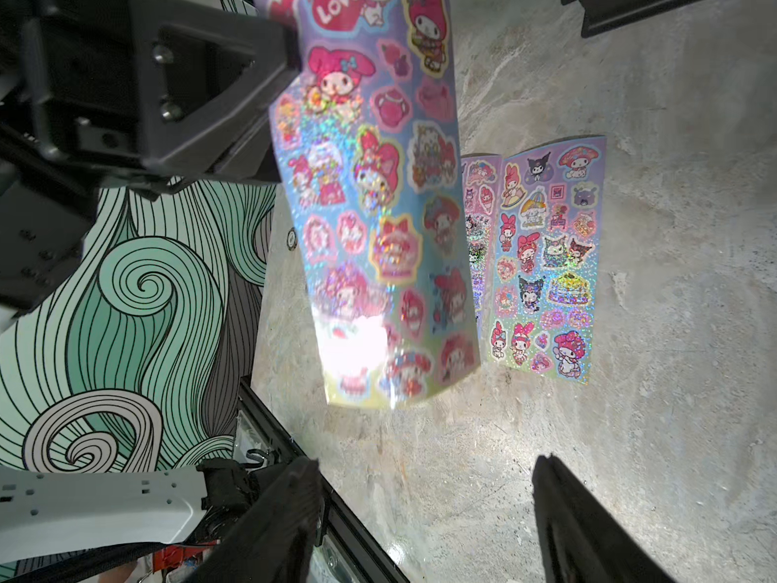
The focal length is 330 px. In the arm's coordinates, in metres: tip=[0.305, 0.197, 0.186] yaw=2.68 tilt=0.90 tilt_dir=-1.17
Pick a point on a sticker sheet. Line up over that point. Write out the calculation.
Sticker sheet: pixel (366, 130)
Spot straight below the gripper: (608, 380)
Gap right in the image ~ -0.030 m
Gap up in the image ~ 0.106 m
Image right, in the arm's axes = (cos(yaw), sin(yaw)) = (cos(2.68), sin(2.68)) = (-0.895, 0.445)
Image up, in the arm's axes = (-sin(yaw), cos(yaw)) = (-0.445, -0.895)
Move = gap right * image right + gap up * image up = -0.030 * (-0.895, 0.445) + 0.106 * (-0.445, -0.895) = (-0.020, -0.108) m
New position = tip + move = (0.305, 0.197) + (-0.020, -0.108) = (0.285, 0.089) m
Length of the move = sqrt((-0.020)**2 + (-0.108)**2) = 0.110 m
Lined up before the move (within 0.02 m)? 0.110 >= 0.02, so no
